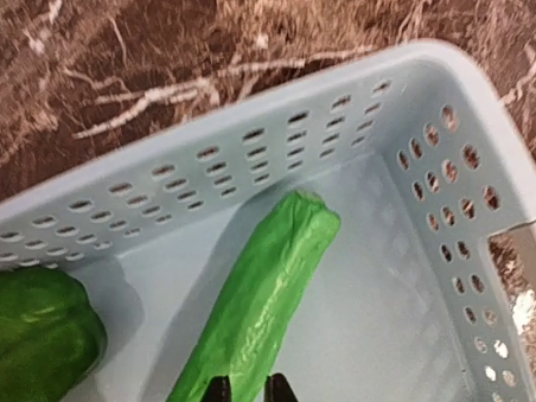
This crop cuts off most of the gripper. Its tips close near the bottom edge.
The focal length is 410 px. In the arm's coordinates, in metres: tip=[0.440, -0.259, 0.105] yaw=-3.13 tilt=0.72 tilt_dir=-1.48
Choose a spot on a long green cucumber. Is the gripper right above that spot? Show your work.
Long green cucumber: pixel (276, 263)
Going straight down, the gripper lands at: (257, 360)
Error right in the image ≈ 0.008 m
Error up in the image ≈ 0.037 m
Image right, in the arm's axes = (cos(yaw), sin(yaw)) = (cos(-3.13), sin(-3.13)) = (-1.000, -0.012)
Image up, in the arm's axes = (-sin(yaw), cos(yaw)) = (0.012, -1.000)
Move = error right × image right + error up × image up = 0.008 × (-1.000, -0.012) + 0.037 × (0.012, -1.000) = (-0.008, -0.037) m
Goal = tip + move = (0.440, -0.259) + (-0.008, -0.037) = (0.432, -0.296) m
Distance to move = √((-0.008)² + (-0.037)²) = 0.038 m
Lined up (within 0.02 m)? 0.038 ≥ 0.02, so no
